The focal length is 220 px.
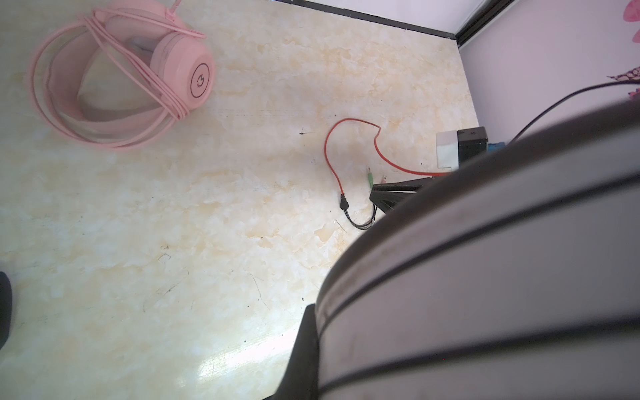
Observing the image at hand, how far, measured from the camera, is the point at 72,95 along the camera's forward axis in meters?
0.32

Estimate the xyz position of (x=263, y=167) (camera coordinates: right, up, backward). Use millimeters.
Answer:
(-111, 40, -417)

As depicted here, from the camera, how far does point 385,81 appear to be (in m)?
0.57

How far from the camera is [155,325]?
0.32 metres

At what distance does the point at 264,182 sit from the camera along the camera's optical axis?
41.3 centimetres

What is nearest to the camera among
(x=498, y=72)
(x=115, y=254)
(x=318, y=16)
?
(x=115, y=254)

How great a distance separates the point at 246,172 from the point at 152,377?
303 millimetres

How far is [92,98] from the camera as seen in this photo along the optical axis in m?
0.34

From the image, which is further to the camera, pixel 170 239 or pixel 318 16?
pixel 318 16

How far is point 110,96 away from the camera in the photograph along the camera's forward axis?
34.8cm

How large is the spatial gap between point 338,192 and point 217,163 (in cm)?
23.3

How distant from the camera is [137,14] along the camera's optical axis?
29.5 centimetres

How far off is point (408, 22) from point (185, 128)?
67.8cm

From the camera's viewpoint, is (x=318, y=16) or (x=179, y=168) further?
(x=318, y=16)

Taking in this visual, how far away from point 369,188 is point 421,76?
1.193ft

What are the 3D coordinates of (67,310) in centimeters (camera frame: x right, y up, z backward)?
(-33.0, -14.6, -28.9)

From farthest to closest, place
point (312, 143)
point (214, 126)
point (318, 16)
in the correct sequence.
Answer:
point (318, 16)
point (312, 143)
point (214, 126)

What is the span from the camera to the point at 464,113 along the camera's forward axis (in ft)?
2.19

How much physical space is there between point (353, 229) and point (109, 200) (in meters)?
0.40

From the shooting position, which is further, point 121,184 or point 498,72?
point 498,72

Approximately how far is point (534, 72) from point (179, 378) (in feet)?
3.28

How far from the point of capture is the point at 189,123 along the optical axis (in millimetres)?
383

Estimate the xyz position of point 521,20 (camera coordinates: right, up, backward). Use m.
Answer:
(0.552, 0.441, -0.622)
